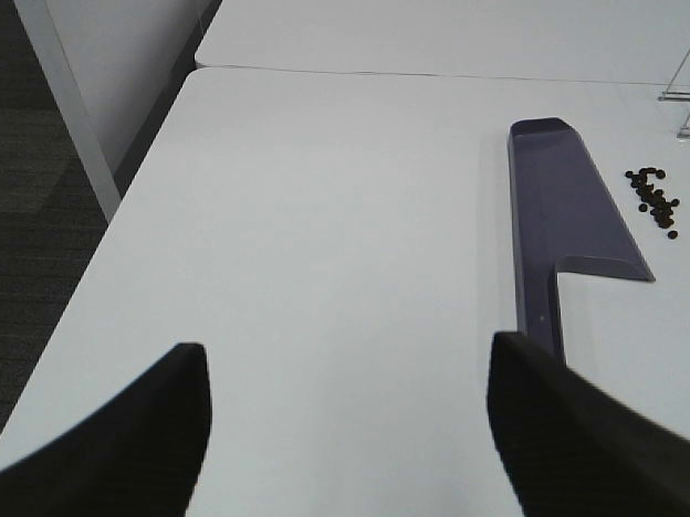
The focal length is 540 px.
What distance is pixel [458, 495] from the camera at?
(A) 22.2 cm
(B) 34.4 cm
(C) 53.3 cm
B
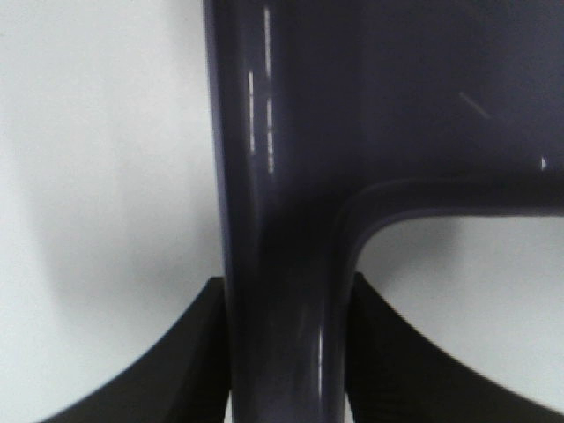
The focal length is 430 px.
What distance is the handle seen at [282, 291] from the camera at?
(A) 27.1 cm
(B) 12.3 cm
B
